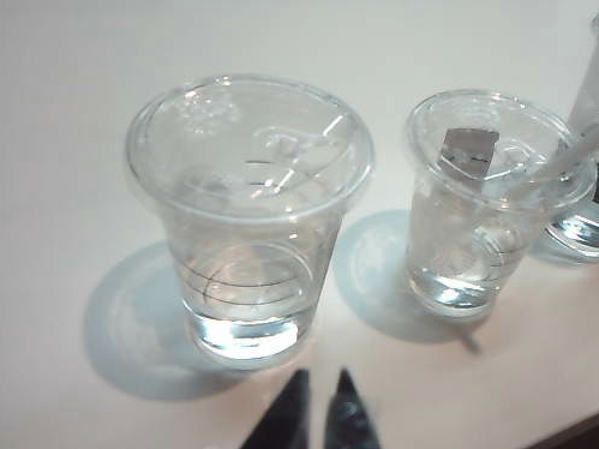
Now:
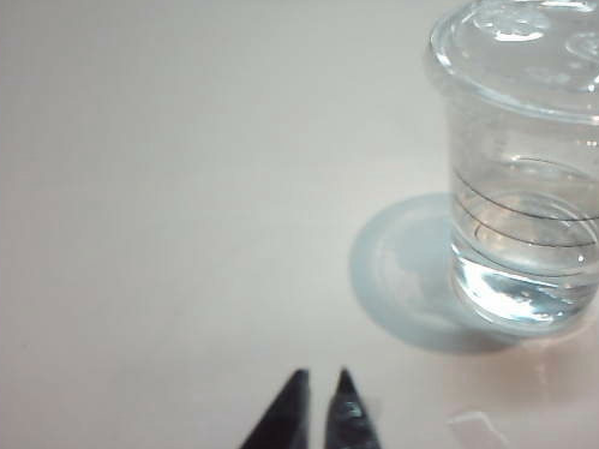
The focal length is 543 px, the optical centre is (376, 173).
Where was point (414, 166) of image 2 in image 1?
hidden
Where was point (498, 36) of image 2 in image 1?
[192, 133]
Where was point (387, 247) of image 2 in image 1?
[125, 302]
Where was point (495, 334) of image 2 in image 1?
[228, 372]
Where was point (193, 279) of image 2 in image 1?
out of view
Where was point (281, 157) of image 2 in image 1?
[5, 213]
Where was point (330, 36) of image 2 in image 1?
[64, 60]
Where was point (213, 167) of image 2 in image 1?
out of view
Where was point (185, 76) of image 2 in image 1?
out of view
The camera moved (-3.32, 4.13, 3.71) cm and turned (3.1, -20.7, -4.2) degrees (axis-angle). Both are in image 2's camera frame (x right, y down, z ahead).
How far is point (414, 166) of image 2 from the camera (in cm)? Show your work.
Same point in image 1: hidden, so can't triangulate
Estimated depth ≈ 33.3 cm
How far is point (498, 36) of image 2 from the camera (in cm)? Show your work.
Same point in image 1: (192, 133)
Lens distortion: small
With the camera's turn undone = (192, 133) rotated by (-3.1, 20.7, 4.2) degrees = (397, 158)
Shift in y = 158 − 36 = 122 px
Pixels from centre = 158 − 173 = -15 px
Depth = (focal length × move down − pixels from centre × move ahead) / shift = (543 × 4.13 − (-15) × 3.71) / 122 = (2242.59 − (-55.65)) / 122 = 2298.24 / 122 = 18.8 cm
